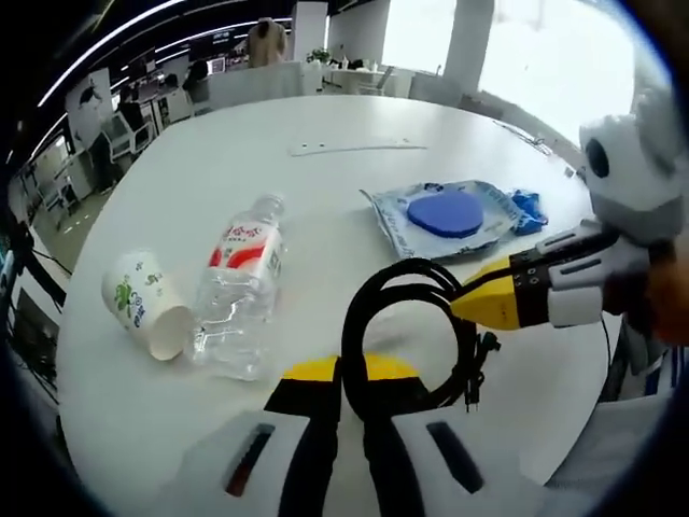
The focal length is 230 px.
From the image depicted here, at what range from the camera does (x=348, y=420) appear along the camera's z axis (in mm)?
129

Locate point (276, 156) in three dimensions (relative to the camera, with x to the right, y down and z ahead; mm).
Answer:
(-132, -176, 357)

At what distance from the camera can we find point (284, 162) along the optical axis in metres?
0.34

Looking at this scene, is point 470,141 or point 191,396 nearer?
point 191,396

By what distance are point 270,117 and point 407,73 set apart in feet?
11.35

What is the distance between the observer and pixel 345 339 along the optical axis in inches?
5.03

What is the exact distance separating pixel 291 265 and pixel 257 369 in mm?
103

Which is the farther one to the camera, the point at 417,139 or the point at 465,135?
the point at 465,135

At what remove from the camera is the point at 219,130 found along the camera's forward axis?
1.541 ft

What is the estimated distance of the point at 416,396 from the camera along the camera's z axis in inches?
2.55

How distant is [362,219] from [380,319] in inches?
4.93

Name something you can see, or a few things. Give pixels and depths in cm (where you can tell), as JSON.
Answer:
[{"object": "clear water bottle", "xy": [237, 285]}, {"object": "white power strip", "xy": [355, 145], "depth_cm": 40.3}, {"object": "blue lid", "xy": [447, 217], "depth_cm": 25.5}, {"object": "black coiled cable", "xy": [401, 270]}, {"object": "small blue packet", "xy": [528, 204], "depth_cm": 31.4}, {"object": "white table", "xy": [322, 194], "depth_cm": 29.0}]

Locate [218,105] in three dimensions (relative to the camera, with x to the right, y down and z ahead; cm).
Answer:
(-58.2, -66.2, 69.8)

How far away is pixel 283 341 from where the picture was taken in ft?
0.54

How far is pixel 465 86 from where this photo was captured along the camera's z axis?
76.25 inches

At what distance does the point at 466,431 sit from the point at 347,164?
37.0 cm

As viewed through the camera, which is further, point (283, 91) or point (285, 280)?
point (283, 91)

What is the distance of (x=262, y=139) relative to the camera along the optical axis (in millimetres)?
413
